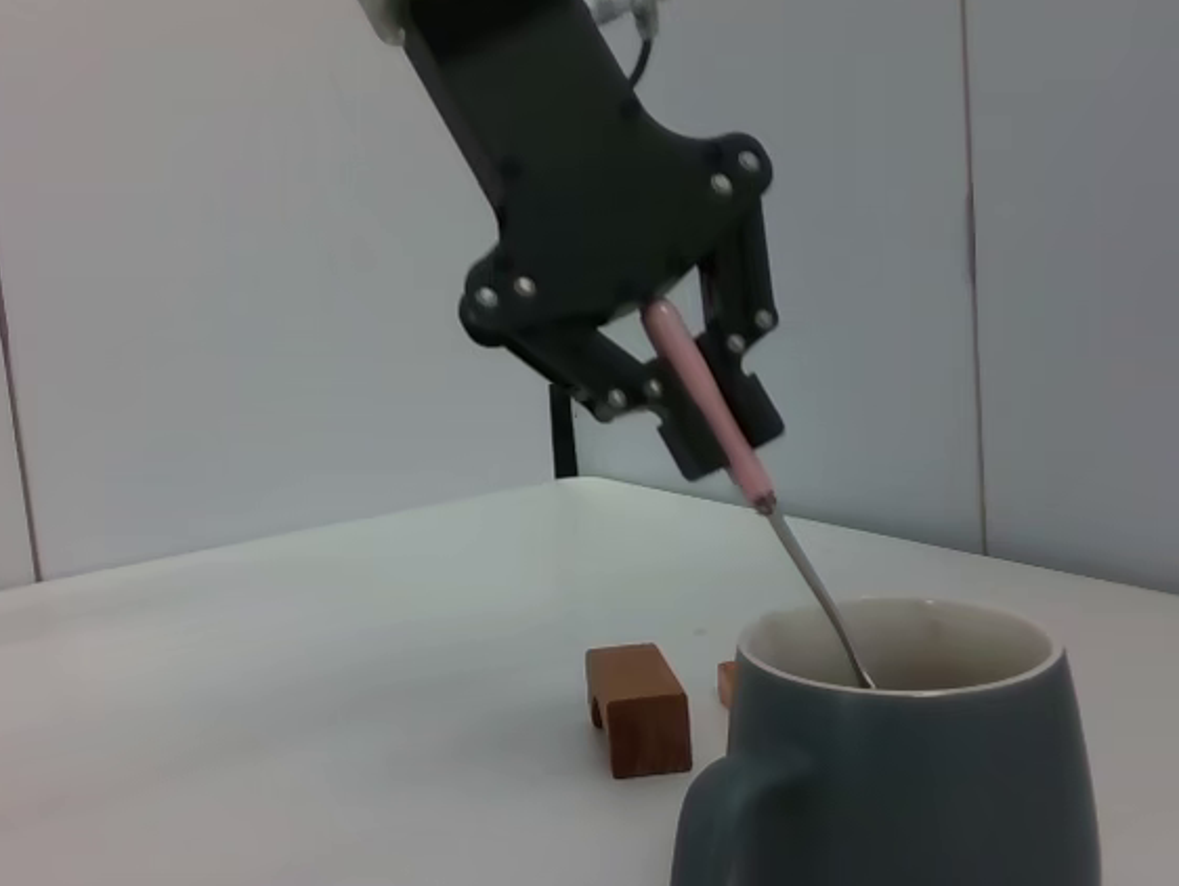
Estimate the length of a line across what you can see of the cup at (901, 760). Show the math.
True size ≈ 8.7 cm
Endpoints: (720, 760), (1087, 760)
Apparent size = 1087 − 720 = 367 px
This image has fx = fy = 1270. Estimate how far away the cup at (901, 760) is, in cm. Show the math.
Distance = focal length × true size ÷ apparent size = 1270 × 8.7 ÷ 367 = 30.1 cm
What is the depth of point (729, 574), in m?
0.74
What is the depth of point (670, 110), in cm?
91.1
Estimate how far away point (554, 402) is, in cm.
110.1
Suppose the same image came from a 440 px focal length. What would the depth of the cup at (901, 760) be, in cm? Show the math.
Distance = focal length × true size ÷ apparent size = 440 × 8.7 ÷ 367 = 10.4 cm
